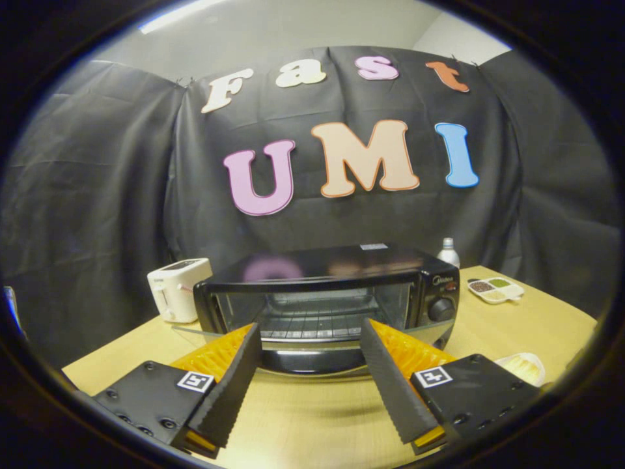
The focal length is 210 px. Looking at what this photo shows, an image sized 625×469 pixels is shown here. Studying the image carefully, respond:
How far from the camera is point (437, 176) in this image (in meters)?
0.68

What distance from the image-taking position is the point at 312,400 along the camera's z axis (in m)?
0.22

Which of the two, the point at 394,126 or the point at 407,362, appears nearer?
the point at 407,362

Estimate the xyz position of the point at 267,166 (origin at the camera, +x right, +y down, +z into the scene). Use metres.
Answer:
(-0.176, -0.305, 0.780)

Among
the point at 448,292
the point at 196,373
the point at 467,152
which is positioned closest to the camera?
the point at 196,373

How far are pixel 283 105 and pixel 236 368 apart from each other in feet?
3.22

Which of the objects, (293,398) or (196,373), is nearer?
(196,373)

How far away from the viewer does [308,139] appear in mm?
733

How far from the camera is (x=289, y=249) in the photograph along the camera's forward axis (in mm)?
797

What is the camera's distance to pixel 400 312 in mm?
275

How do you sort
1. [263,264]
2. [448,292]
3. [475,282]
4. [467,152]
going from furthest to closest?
1. [467,152]
2. [475,282]
3. [263,264]
4. [448,292]

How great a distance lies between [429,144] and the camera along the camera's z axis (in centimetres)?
66.6

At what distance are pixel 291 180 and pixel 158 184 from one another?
2.193 feet

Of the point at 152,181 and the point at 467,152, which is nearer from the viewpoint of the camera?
the point at 467,152

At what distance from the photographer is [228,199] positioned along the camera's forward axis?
824mm

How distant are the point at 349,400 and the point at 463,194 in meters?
0.84

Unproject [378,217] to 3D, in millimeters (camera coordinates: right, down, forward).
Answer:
(234, -72, 732)

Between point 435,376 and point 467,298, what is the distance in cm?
57.7

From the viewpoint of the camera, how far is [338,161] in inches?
28.35

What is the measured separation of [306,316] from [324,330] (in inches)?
3.10

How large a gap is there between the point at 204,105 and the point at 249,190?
69.2 cm

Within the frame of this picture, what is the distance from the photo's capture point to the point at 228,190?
2.693 feet

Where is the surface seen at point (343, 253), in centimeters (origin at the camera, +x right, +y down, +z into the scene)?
(5.6, 3.9, 38.5)
